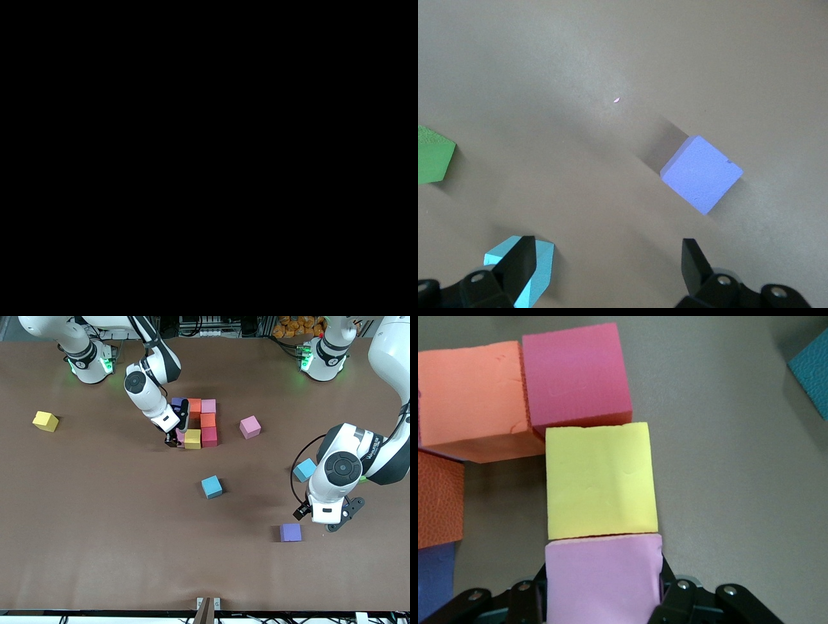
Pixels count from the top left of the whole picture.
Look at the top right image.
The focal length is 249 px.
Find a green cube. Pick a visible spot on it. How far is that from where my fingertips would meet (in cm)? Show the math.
Where the fingertips would meet: pixel (609, 250), depth: about 16.4 cm
Green cube: pixel (433, 155), depth: about 32.6 cm
Ahead = object depth - fingertip depth = 32.6 - 16.4 = 16.2 cm
Right of the fingertips: about -24.4 cm
Down from the fingertips: about -6.5 cm
Straight-line distance = sqrt(ahead^2 + right^2 + down^2) = sqrt(16.2^2 + (-24.4)^2 + (-6.5)^2) = 30.0 cm
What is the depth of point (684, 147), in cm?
26.9
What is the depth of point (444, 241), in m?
0.36
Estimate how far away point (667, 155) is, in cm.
31.6
